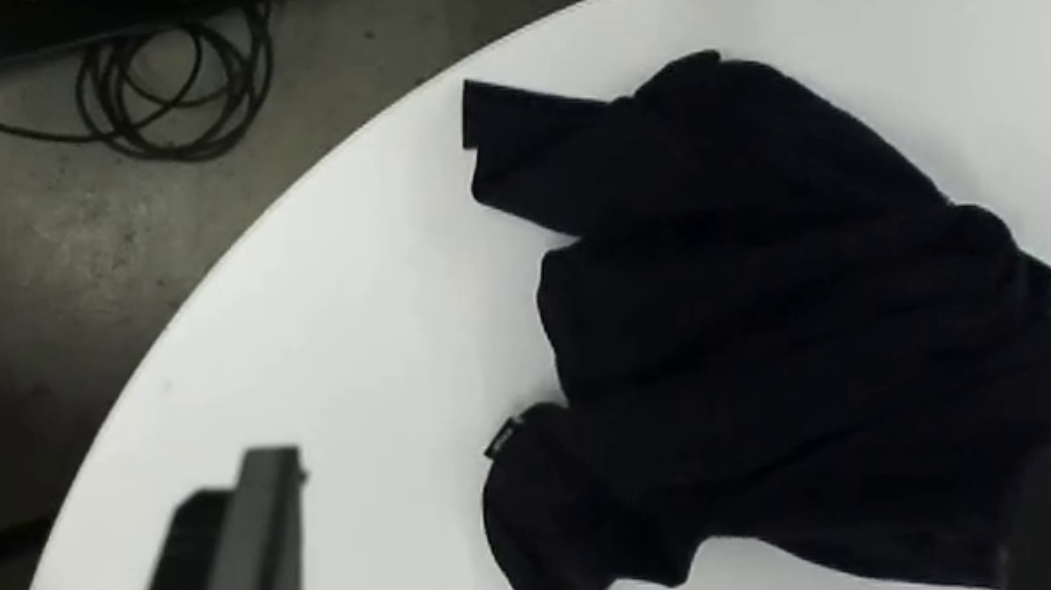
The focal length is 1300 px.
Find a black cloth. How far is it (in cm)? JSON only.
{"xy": [826, 367], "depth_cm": 52.7}
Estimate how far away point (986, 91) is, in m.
0.612
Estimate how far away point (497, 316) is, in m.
0.614
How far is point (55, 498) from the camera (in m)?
1.440
